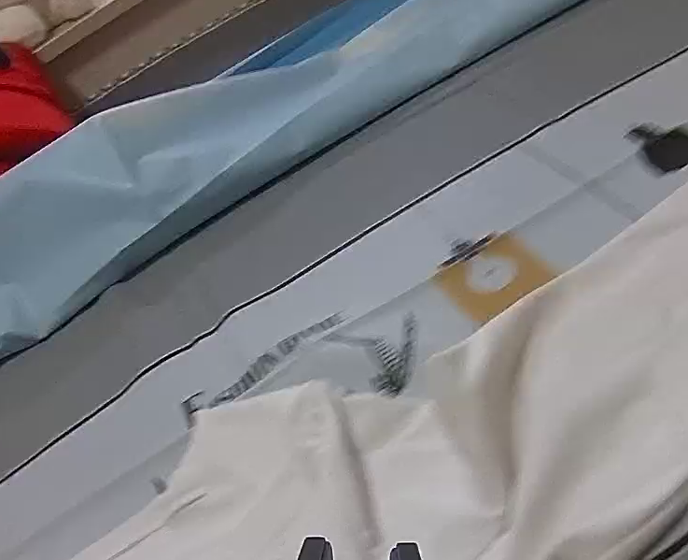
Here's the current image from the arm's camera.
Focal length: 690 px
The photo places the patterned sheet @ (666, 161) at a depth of 44 cm.
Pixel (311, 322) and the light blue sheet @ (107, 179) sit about 28 cm from each other.
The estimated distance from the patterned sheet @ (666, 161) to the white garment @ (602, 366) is 18 cm.
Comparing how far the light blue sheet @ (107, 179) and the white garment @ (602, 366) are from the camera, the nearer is the white garment.
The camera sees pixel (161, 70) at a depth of 108 cm.
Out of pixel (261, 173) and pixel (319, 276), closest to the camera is pixel (319, 276).
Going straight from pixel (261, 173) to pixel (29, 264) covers 24 cm.
